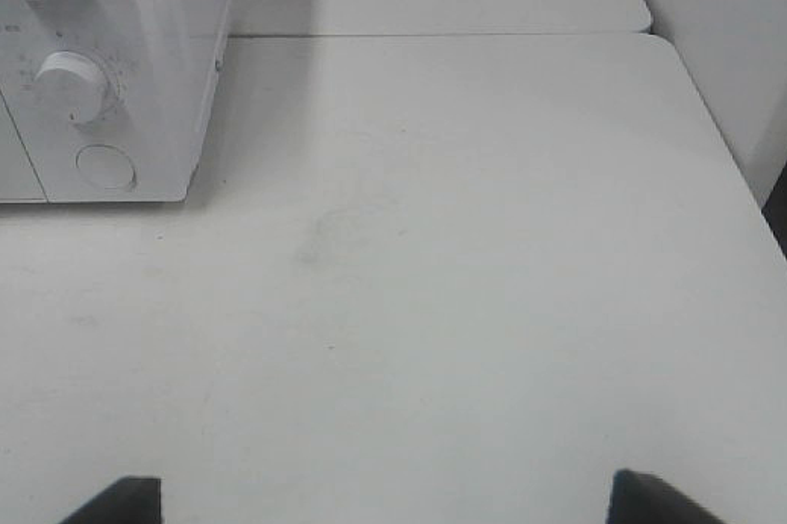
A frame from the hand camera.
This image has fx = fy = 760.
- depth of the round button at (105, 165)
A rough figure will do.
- 49 centimetres
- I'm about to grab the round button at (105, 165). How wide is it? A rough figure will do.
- 4 centimetres
